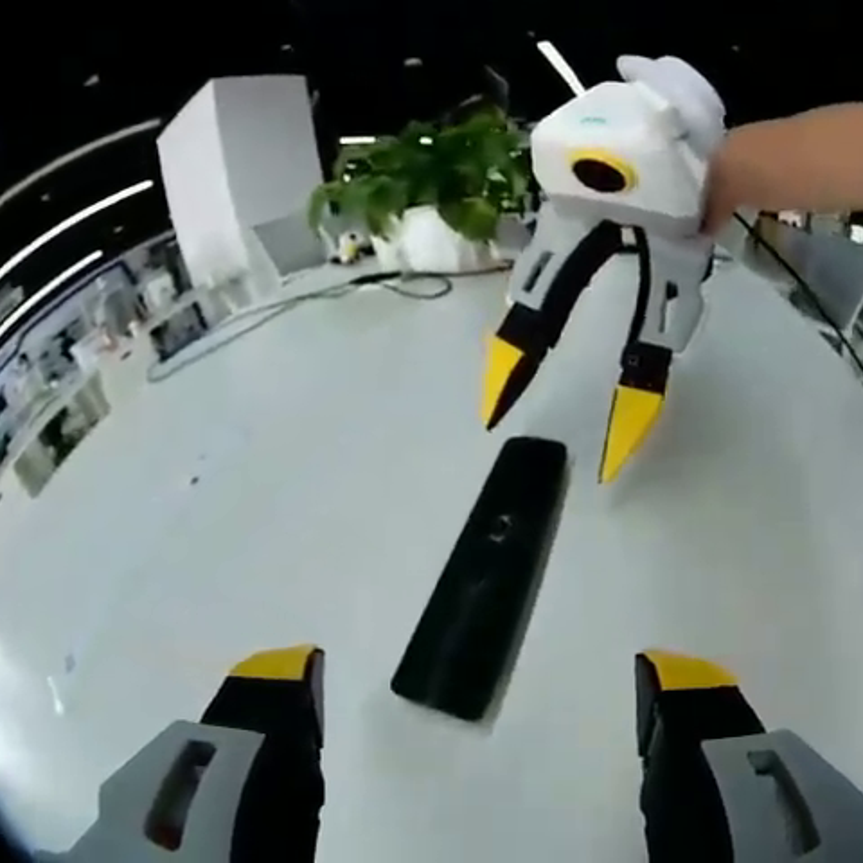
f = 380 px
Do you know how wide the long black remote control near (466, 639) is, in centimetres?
about 4.0 cm
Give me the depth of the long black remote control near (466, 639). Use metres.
about 0.134 m
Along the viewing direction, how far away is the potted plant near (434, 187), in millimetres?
about 415 mm
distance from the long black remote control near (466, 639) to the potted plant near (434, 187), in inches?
about 20.8 in
